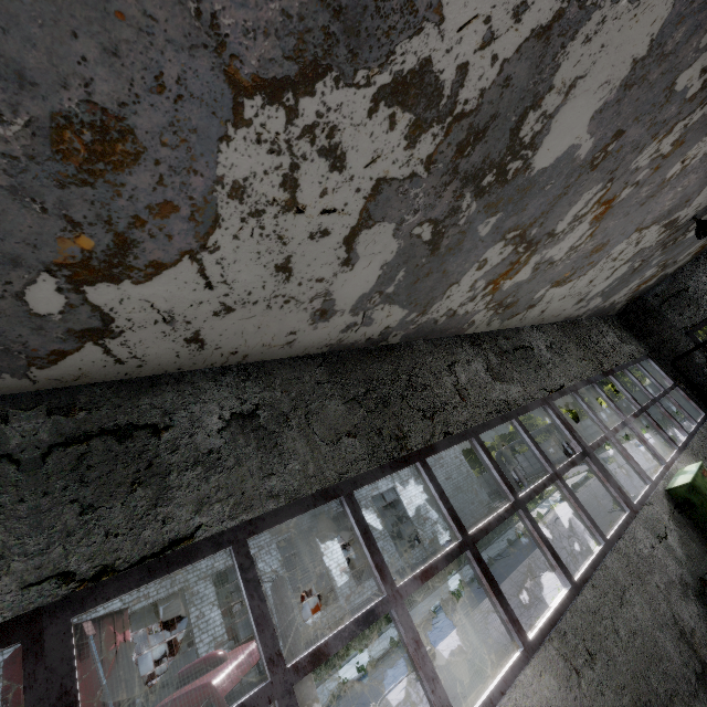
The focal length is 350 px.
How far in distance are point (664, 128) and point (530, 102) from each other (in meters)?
2.83

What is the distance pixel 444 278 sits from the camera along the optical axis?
5.12 metres

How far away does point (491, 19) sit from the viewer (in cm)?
243

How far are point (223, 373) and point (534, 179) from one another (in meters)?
4.35

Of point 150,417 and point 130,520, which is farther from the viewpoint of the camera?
point 150,417

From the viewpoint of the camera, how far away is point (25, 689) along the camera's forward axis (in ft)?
7.45

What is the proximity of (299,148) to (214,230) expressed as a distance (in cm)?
90

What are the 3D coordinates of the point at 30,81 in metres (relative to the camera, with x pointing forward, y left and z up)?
(1.68, 1.54, 1.30)

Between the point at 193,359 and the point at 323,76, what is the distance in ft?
9.82

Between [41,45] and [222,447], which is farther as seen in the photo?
[222,447]

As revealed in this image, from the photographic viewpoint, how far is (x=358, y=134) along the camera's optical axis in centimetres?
267

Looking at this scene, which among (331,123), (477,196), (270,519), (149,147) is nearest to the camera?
(149,147)

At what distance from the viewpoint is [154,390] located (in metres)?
3.78

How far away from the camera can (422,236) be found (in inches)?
160

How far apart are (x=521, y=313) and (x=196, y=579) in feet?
80.3

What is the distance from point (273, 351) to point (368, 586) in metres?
27.7

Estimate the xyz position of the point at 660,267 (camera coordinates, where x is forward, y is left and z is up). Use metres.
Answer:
(10.69, -9.27, 2.59)

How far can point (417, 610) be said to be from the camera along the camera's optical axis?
19547 mm

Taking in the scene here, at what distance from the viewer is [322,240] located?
339cm

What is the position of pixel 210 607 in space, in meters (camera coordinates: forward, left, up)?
(21.41, 8.66, -15.35)

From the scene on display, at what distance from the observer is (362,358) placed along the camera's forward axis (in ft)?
18.3

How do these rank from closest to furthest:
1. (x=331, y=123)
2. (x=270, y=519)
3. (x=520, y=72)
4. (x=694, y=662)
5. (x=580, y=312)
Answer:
(x=331, y=123)
(x=520, y=72)
(x=270, y=519)
(x=694, y=662)
(x=580, y=312)

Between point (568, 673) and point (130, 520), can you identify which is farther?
point (568, 673)
